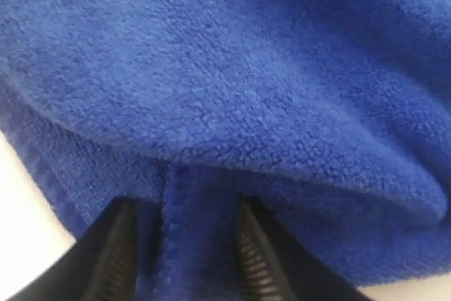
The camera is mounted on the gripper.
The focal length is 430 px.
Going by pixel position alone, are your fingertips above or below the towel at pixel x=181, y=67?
Below
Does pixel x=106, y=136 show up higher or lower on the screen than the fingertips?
Higher
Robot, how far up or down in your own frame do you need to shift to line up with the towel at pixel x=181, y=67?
Up 0.048 m
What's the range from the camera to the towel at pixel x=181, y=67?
About 0.096 m
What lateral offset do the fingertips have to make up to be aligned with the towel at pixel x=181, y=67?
Left 0.001 m
